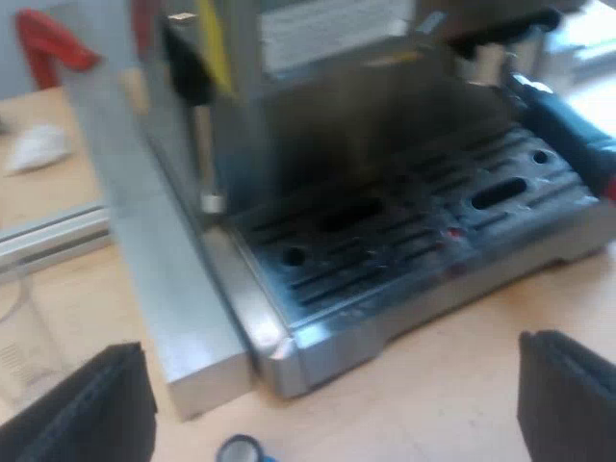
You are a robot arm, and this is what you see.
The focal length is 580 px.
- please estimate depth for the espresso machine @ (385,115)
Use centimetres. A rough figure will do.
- 45 centimetres.
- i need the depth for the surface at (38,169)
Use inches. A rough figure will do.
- 23 inches.
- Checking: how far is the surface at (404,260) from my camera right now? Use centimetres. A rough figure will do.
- 41 centimetres.
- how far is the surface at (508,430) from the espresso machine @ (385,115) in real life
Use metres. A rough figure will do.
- 0.24 metres.
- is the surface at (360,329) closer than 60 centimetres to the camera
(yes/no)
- Yes.
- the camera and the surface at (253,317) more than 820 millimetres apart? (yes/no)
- No.
